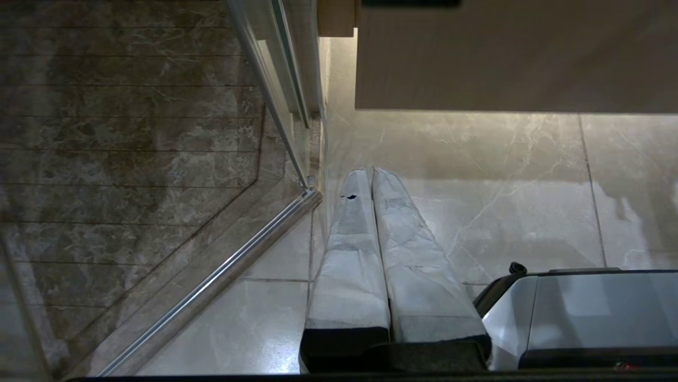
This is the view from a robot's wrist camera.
<question>is the point at 464,133 behind the point at 206,350 depth-wise
Return a boolean.</question>
<answer>True</answer>
<question>Would the point at 112,335 be more than 100 centimetres from the camera in this shot? Return a boolean.</question>
<answer>False</answer>
<question>distance from camera to the point at 78,228? Give it in centimetres.</question>
<answer>Roughly 68.4 centimetres from the viewpoint.</answer>
